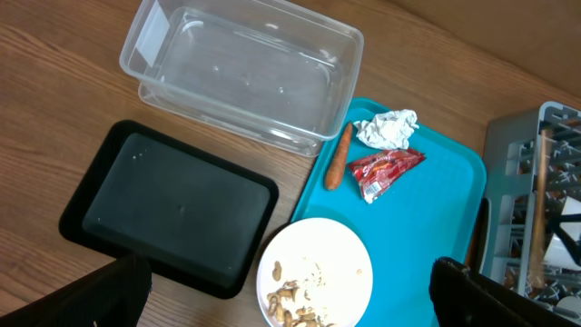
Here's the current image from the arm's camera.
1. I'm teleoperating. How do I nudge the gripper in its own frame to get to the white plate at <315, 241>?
It's 1.5 inches right, 9.6 inches down and 11.8 inches forward.
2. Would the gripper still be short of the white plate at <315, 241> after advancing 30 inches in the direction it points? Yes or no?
no
